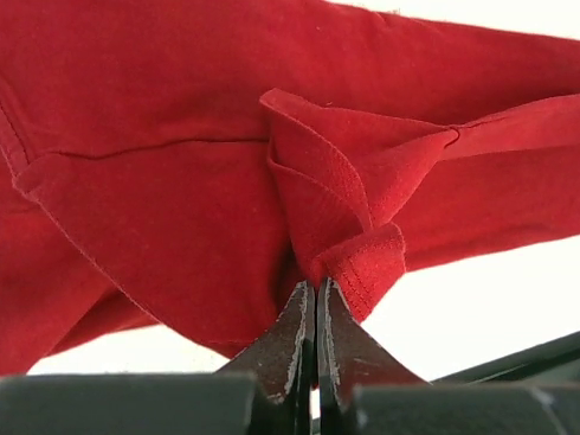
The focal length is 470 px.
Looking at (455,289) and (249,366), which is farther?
(455,289)

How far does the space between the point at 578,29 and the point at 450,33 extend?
155 mm

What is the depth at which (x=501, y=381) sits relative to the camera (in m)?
0.443

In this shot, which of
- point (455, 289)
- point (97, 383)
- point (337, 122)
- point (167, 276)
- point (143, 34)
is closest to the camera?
point (97, 383)

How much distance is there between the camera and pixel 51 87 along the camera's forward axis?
0.237m

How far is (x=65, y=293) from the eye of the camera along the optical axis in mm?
250

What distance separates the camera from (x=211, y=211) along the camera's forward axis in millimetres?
255

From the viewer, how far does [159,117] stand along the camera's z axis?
0.844 ft

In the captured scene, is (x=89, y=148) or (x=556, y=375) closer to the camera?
(x=89, y=148)

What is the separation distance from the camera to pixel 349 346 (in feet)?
0.291

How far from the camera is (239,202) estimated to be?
260 millimetres

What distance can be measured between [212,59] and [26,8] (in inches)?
3.56

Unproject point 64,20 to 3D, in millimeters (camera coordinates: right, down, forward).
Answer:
(-112, -97, 239)

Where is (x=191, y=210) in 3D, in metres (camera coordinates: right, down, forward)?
(-0.052, -0.004, 0.253)

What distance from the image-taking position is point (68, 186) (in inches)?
9.16

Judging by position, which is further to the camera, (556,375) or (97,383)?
(556,375)

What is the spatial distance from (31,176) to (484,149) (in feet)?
0.979

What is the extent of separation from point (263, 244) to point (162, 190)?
0.061 m

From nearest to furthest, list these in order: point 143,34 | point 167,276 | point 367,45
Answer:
point 167,276
point 143,34
point 367,45

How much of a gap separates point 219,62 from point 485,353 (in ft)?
1.163

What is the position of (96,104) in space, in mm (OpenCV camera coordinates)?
(-99, -57, 245)

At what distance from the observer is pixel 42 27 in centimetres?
23.6

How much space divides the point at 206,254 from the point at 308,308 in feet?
0.458
